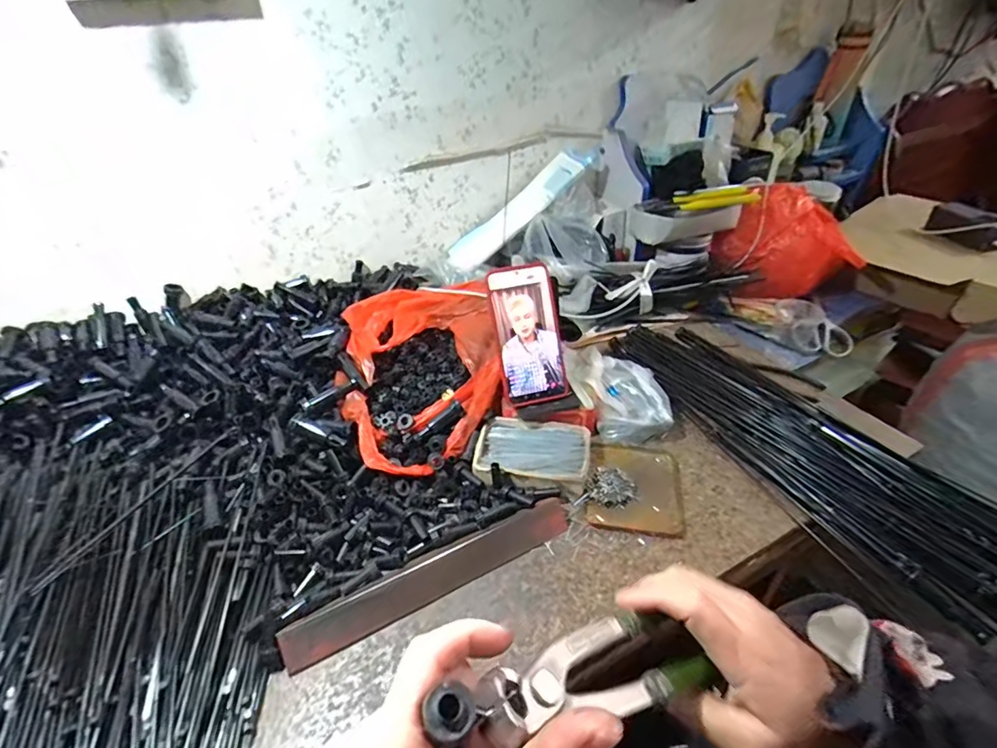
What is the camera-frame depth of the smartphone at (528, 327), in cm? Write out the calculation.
Edges: (516, 266), (542, 404)
True span across the line of sight ≈ 16.9 cm
Apparent span = √((542 - 516)² + (404 - 266)²) = 140 px
Focal length ≈ 490 px
Distance from the camera = focal length · true span / apparent span = 490 · 16.9 / 140 = 59.1 cm
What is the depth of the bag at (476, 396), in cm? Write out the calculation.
Edges: (419, 289), (419, 477)
True span across the line of sight ≈ 24.4 cm
Apparent span = 477 - 289 = 188 px
Distance from the camera = focal length · true span / apparent span = 490 · 24.4 / 188 = 63.6 cm
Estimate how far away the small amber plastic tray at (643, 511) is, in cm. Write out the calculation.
Edges: (583, 509), (683, 509)
True span across the line of sight ≈ 11.3 cm
Apparent span = 683 - 583 = 100 px
Distance from the camera = focal length · true span / apparent span = 490 · 11.3 / 100 = 55.4 cm
